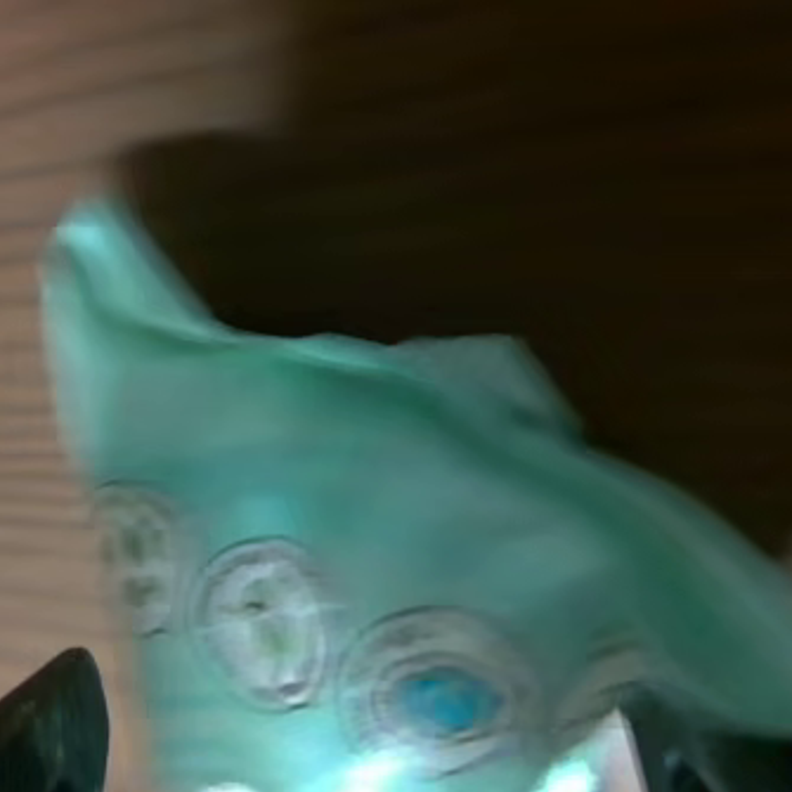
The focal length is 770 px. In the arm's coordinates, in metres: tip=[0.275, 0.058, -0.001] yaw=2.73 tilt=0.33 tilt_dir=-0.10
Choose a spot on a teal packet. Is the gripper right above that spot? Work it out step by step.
Teal packet: at (384, 568)
Going straight down, the gripper lands at: (351, 703)
Offset right in the picture ≈ 0.004 m
Offset up in the picture ≈ 0.024 m
Picture right, in the arm's axes = (cos(yaw), sin(yaw)) = (cos(2.73), sin(2.73)) = (-0.916, 0.400)
Picture up, in the arm's axes = (-sin(yaw), cos(yaw)) = (-0.400, -0.916)
Move = offset right * picture right + offset up * picture up = 0.004 * (-0.916, 0.400) + 0.024 * (-0.400, -0.916) = (-0.013, -0.020) m
Goal = tip + move = (0.275, 0.058) + (-0.013, -0.020) = (0.262, 0.038) m
Length of the move = sqrt((-0.013)^2 + (-0.020)^2) = 0.024 m
Lined up (within 0.02 m)? 0.024 >= 0.02, so no
